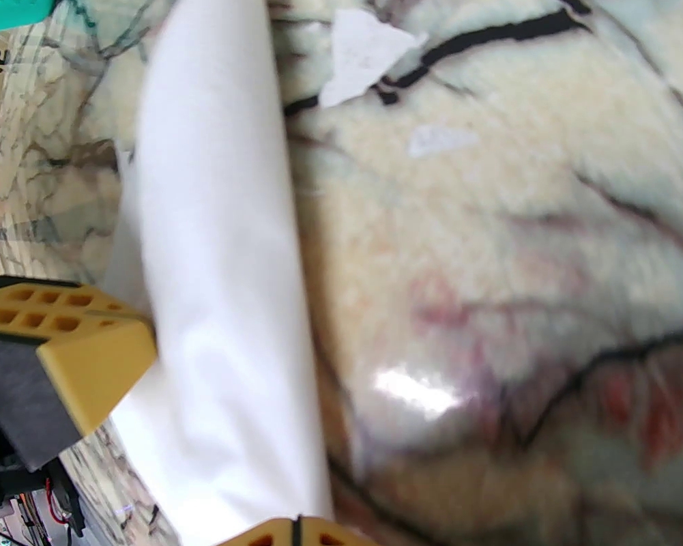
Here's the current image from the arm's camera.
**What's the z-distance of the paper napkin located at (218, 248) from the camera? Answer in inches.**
3.6 in

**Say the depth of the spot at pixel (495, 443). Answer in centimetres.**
7.2 cm

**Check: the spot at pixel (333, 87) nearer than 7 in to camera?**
yes

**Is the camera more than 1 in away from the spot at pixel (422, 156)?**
yes

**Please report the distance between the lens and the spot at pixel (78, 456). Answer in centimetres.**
27.2 cm

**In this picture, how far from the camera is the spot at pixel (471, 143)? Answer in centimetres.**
7.0 cm

